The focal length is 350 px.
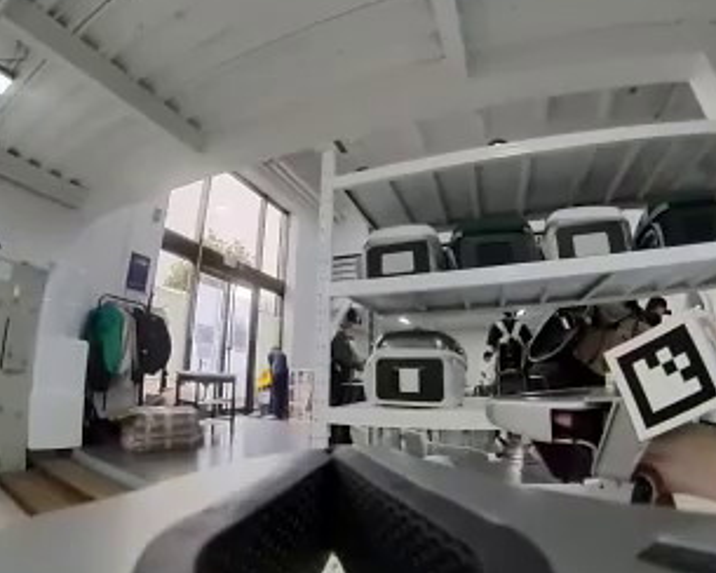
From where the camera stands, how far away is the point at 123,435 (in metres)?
2.373

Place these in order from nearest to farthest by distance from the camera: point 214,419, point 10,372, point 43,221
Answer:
point 10,372 → point 43,221 → point 214,419

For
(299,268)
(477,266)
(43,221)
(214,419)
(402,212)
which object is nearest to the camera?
(477,266)

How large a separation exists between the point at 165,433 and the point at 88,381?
2.808ft

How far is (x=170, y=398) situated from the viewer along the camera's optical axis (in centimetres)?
319.7

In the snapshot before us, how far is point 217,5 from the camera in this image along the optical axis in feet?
4.621

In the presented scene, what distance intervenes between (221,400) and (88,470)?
5.512 ft

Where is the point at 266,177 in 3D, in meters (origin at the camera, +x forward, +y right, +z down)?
(5.118, -1.370, -1.670)

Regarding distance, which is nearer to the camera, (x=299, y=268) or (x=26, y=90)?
(x=26, y=90)

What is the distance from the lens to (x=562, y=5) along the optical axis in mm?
1452

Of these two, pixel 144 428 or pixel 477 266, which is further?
pixel 144 428

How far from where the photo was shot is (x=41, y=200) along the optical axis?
2436 mm

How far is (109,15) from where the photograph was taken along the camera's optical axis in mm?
1296

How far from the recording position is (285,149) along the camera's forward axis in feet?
7.280

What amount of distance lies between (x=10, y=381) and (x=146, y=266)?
1.869m

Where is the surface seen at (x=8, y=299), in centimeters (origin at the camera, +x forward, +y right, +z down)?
(191.5, -258.7, 11.3)

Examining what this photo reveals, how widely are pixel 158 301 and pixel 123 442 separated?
1.736 meters

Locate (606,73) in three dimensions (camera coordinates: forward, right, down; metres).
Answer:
(1.623, 1.424, -1.167)

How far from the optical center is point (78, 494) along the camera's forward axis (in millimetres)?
1716

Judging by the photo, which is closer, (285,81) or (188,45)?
(188,45)

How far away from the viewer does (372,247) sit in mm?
1291

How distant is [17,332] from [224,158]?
2.073 metres

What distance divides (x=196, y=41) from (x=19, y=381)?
2.681 m
